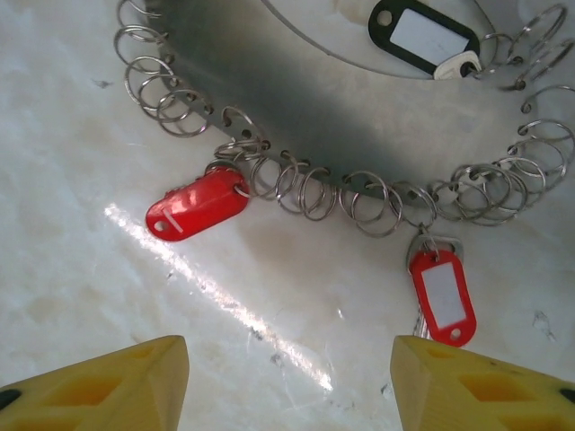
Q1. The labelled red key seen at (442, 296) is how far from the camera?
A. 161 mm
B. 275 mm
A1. A

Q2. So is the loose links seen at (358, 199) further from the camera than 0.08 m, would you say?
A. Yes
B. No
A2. A

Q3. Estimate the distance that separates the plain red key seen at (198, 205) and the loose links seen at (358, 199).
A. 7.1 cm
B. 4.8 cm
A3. A

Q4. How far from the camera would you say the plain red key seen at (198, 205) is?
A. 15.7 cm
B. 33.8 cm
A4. A

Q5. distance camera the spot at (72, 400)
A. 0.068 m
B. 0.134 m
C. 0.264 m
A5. A

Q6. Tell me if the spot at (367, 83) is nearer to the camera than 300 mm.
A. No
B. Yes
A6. B

